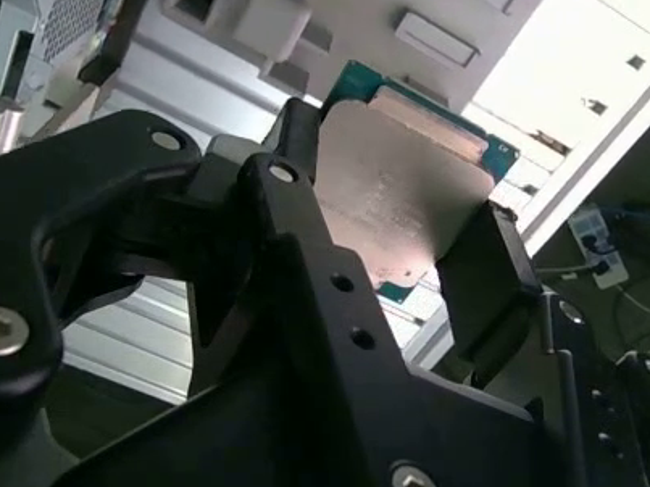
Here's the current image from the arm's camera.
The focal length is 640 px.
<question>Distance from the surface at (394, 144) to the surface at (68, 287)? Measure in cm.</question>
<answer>approximately 7.4 centimetres</answer>
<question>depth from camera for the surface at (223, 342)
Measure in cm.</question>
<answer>approximately 9.6 centimetres</answer>
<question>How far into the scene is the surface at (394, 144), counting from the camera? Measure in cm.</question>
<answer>approximately 13.9 centimetres</answer>
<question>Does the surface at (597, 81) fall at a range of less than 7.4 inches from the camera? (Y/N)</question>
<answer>N</answer>
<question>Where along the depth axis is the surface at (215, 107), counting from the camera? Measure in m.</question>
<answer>approximately 0.466 metres</answer>
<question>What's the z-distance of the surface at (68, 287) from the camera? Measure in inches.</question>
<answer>approximately 3.7 inches</answer>
